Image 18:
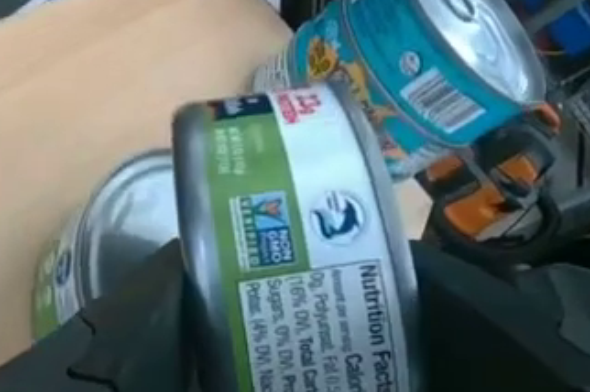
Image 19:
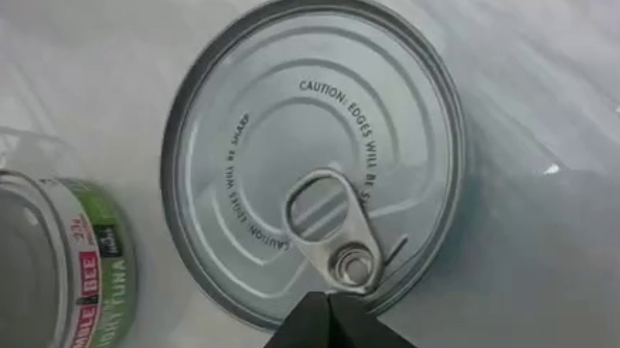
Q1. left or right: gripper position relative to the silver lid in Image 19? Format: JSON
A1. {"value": "right"}

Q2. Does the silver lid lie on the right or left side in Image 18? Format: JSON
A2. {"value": "left"}

